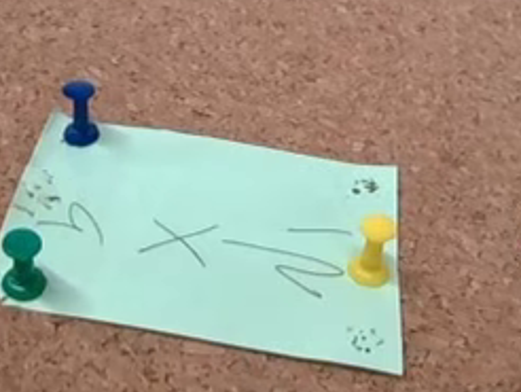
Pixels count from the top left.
Prompt: How big is the green note along its longest side in centimeters? Don't use digits.
Response: Eight centimetres.

Prompt: What depth does the camera see the green note at in centimeters? Don't use digits.
Response: Sixteen centimetres.

